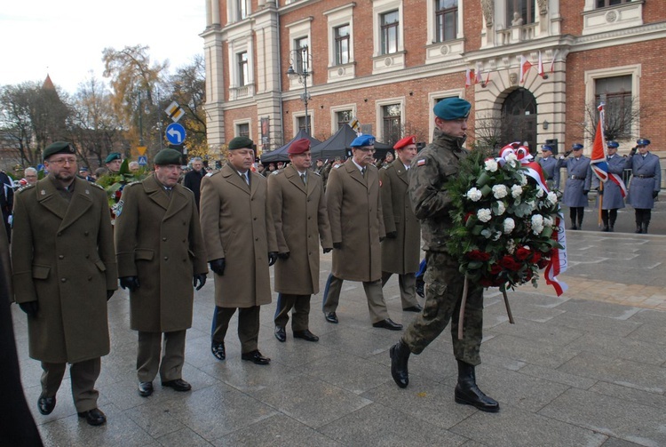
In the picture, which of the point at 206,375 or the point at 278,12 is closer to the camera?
the point at 206,375

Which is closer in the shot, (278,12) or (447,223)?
(447,223)

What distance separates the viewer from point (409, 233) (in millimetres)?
6793

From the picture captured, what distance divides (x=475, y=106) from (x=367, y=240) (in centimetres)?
2228

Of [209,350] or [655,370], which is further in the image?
[209,350]

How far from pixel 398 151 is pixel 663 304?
3.56 m

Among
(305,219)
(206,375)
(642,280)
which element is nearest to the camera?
(206,375)

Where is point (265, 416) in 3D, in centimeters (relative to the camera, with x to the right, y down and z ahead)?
(-48, 135, 396)

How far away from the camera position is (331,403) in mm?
4137

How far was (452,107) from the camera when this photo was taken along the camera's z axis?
4043 millimetres

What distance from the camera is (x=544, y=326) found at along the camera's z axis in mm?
5840

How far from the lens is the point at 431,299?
13.4ft

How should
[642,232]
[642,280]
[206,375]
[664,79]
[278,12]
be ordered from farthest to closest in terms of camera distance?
[278,12]
[664,79]
[642,232]
[642,280]
[206,375]

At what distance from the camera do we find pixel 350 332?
5977 millimetres

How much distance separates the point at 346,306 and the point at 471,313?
320cm

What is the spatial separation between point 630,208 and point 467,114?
16371 mm

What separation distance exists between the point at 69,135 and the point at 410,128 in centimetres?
3617

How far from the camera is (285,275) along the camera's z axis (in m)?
5.71

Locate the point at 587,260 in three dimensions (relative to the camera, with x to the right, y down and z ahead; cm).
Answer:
(428, 63, 948)

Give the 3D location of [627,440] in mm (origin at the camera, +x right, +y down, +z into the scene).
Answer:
(1799, 1324, 3443)

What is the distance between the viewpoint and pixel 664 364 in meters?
4.68

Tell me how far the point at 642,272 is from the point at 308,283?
553 centimetres

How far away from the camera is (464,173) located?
12.6 feet
